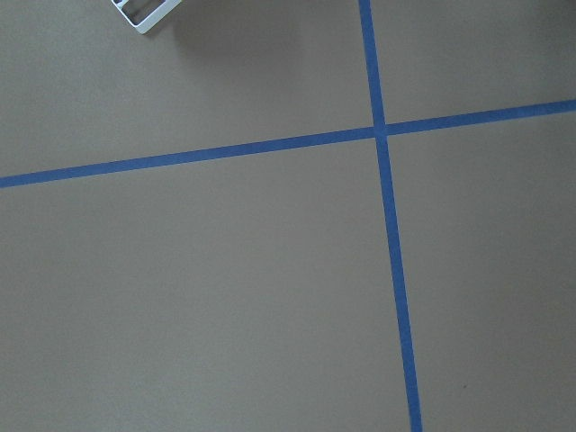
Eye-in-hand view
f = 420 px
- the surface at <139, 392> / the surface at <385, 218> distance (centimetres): 27
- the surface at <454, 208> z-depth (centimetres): 36
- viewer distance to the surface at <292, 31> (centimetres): 37
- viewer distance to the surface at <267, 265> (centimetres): 37
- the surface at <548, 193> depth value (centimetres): 35
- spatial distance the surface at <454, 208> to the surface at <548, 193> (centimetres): 8
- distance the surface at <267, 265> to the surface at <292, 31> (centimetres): 21
